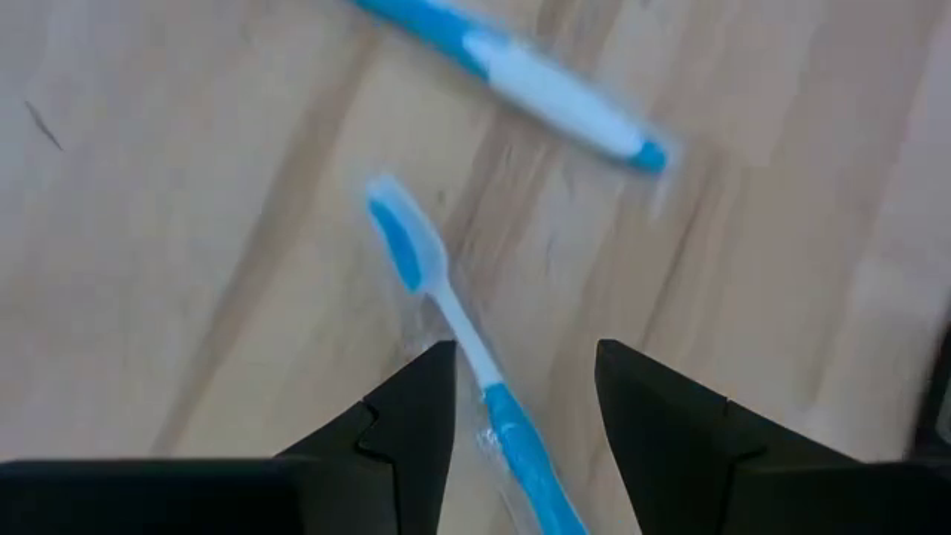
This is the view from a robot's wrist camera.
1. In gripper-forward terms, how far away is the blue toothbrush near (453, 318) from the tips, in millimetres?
Estimated 30 mm.
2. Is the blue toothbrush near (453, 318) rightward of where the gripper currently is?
nope
